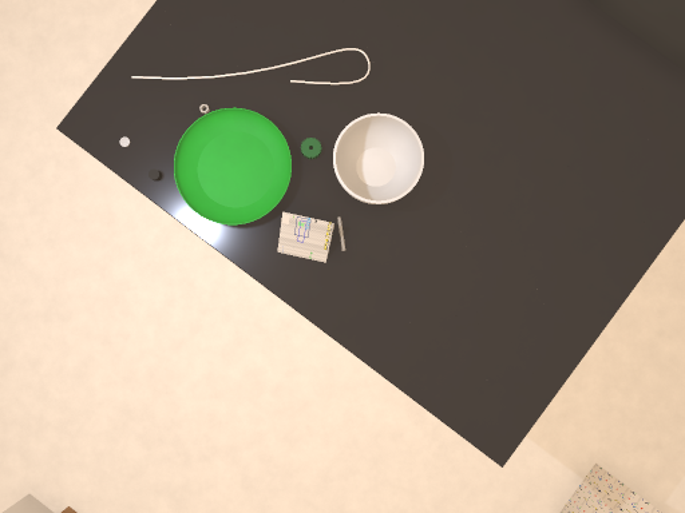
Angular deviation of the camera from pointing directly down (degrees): 2°
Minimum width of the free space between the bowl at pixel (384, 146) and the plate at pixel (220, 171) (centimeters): 8 centimetres
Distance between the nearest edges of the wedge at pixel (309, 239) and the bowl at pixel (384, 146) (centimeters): 6 centimetres
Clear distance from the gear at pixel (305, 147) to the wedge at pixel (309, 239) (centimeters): 12 centimetres
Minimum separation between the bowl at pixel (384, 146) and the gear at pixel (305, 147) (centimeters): 4 centimetres
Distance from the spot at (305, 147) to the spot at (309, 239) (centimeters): 18 centimetres
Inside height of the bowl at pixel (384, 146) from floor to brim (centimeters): 7 centimetres
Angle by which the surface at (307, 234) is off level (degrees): 32°
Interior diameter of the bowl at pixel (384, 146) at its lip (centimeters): 16 centimetres
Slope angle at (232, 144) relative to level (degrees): 0°
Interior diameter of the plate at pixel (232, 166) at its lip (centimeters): 22 centimetres
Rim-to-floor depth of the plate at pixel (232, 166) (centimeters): 3 centimetres
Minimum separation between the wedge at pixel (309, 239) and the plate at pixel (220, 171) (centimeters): 2 centimetres
